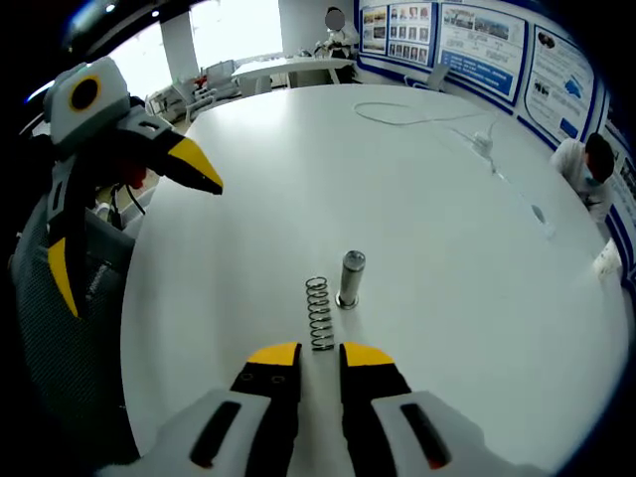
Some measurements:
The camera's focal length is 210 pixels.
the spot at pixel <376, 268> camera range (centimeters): 16.7
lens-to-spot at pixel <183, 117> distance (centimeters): 285.1
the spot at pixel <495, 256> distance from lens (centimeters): 16.6
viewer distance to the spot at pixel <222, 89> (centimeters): 203.4
